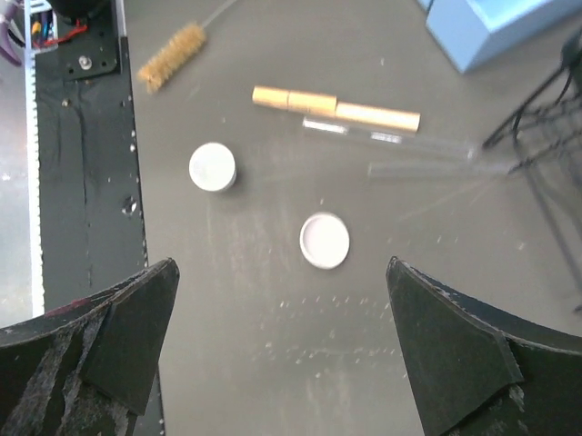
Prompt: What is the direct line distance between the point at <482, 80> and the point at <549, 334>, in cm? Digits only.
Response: 37.5

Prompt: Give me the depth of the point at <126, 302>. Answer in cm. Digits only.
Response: 10.2

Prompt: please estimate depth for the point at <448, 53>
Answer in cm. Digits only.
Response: 37.5

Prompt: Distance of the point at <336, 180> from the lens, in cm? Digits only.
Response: 37.1

